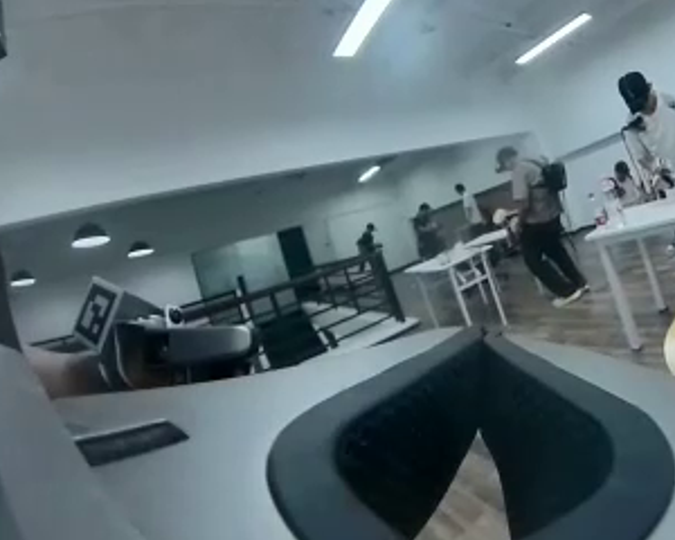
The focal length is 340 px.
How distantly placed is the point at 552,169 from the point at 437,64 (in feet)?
10.19

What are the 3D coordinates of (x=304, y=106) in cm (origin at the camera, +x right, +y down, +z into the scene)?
(-50.6, -195.4, 409.1)

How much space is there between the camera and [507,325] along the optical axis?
3.11 meters

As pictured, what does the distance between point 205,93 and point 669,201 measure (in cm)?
454.4

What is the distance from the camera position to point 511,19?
3.42m

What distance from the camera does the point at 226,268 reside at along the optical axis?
9865 millimetres

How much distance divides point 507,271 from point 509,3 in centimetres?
410.1

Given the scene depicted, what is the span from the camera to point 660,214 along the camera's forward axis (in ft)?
4.13

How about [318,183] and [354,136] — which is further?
[318,183]

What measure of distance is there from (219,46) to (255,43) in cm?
44.2

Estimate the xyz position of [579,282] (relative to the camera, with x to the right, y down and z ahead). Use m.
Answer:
(2.263, 0.262, 2.826)

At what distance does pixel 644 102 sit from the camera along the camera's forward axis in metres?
1.23

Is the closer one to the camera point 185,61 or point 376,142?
point 185,61

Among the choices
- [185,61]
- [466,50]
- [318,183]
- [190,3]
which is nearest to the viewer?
[190,3]

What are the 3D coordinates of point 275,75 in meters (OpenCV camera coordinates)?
(-0.906, -2.283, 3.950)

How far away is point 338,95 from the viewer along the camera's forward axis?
4.20 m

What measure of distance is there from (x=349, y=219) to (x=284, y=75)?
4829 mm

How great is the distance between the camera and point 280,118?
4.03 metres

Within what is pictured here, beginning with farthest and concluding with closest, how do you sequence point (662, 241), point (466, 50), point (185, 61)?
point (466, 50)
point (185, 61)
point (662, 241)

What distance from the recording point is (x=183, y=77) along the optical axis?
3.67m

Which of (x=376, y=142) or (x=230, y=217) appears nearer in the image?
(x=376, y=142)

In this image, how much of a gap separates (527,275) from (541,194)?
198.8 cm

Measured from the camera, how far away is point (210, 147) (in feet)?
12.62
